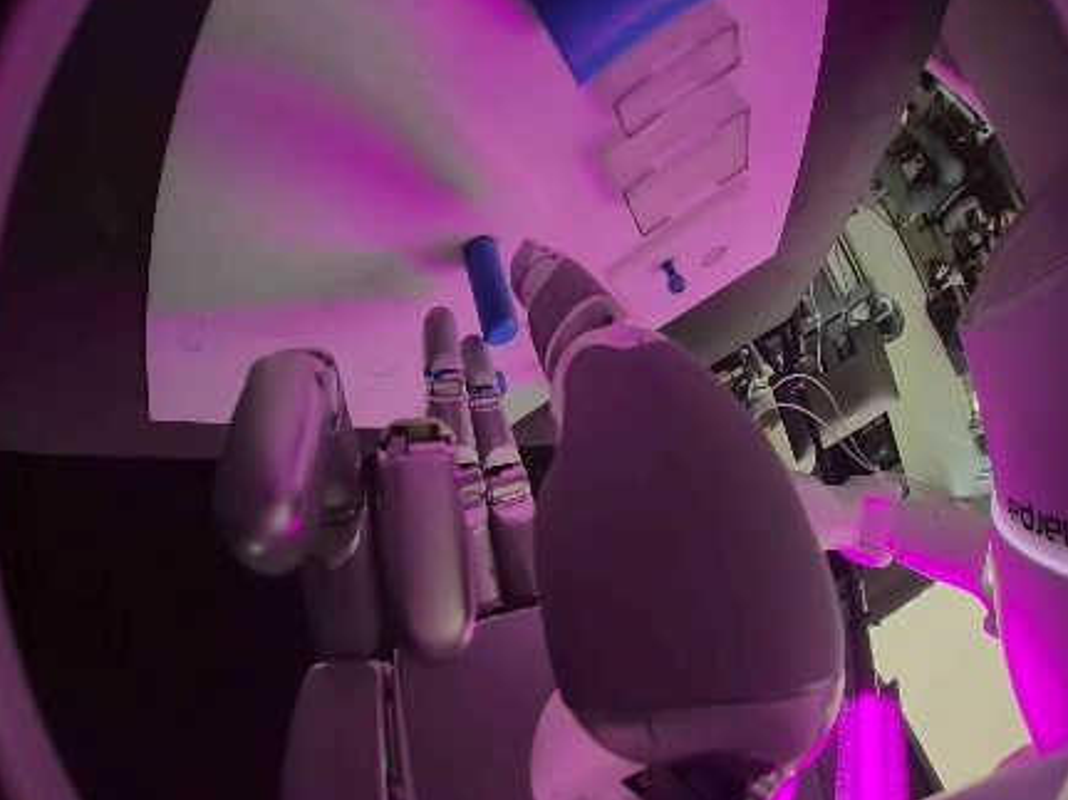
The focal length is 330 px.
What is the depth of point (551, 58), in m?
0.09
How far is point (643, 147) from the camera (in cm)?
12.1
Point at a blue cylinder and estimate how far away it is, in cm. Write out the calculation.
Position in the image: (486, 276)
Opposite edges: (478, 236), (503, 342)
Apparent span = sqrt((503 - 478)^2 + (342 - 236)^2) = 109 px
Real span: about 4.5 cm
Distance from the camera = focal length * real span / apparent span = 330 * 4.5 / 109 = 13.6 cm
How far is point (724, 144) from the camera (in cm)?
12.4
